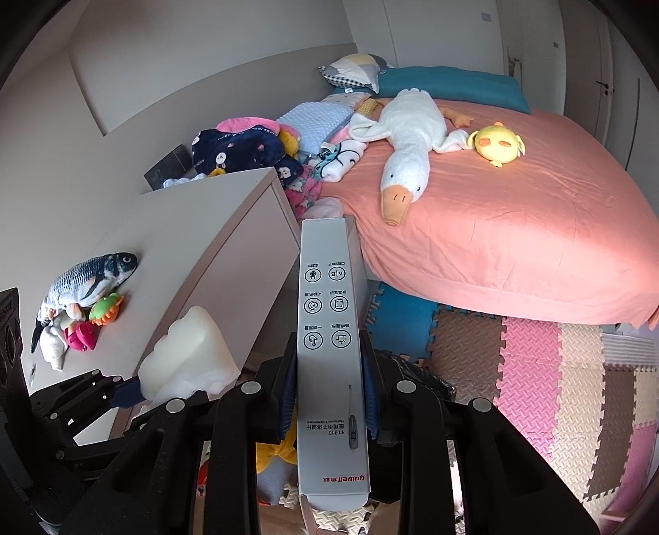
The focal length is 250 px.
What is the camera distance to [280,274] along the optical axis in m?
0.424

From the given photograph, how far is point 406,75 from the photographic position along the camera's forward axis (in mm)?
1233

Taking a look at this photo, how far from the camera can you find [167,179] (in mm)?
608

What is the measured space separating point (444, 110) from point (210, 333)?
1.372 metres

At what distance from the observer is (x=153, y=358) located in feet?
0.412

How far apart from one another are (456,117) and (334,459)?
1310mm

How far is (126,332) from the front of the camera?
21.6 cm

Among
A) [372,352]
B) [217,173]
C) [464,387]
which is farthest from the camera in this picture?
[464,387]

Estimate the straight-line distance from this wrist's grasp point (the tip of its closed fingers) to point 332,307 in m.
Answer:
0.029

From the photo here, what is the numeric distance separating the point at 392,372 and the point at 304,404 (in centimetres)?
3.6

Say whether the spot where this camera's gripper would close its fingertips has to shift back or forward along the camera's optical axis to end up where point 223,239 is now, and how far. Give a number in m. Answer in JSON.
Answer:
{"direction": "forward", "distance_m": 0.158}

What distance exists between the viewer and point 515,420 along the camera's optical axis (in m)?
0.577

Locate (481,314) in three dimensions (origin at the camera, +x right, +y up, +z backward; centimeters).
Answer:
(59.5, -14.7, -85.4)

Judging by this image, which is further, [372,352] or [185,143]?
[185,143]

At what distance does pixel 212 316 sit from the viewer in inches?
11.20

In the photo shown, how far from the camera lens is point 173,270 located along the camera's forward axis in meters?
0.257

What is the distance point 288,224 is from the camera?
1.390ft

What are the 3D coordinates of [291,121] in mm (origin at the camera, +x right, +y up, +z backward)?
(-141, 588, -819)

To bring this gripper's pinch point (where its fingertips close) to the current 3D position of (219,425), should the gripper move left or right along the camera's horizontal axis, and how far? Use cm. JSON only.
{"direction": "left", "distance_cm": 3.2}

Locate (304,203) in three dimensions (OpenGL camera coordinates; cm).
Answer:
(-6.8, 20.8, -69.3)

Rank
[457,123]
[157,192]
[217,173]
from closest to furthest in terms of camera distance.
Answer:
[157,192]
[217,173]
[457,123]

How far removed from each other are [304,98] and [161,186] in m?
1.030

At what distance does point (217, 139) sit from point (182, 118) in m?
0.196

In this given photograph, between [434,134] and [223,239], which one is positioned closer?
[223,239]

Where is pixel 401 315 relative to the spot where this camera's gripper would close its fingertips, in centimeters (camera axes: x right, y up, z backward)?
(28.5, -11.6, -83.2)

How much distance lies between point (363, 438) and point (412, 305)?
953 mm

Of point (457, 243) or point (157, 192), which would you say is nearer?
point (157, 192)
